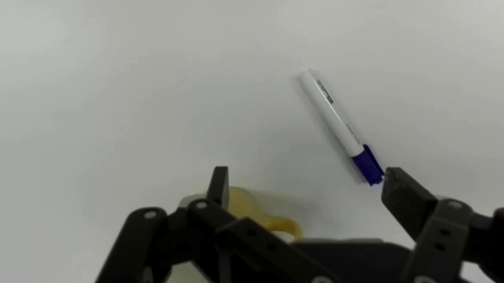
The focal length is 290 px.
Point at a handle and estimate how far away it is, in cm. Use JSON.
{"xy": [282, 224], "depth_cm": 28.3}
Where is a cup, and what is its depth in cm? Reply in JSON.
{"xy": [244, 204], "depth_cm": 28.3}
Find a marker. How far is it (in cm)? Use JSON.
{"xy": [359, 150], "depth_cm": 28.5}
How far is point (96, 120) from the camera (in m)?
0.29
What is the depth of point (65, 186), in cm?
31.2
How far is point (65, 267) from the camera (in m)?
0.34
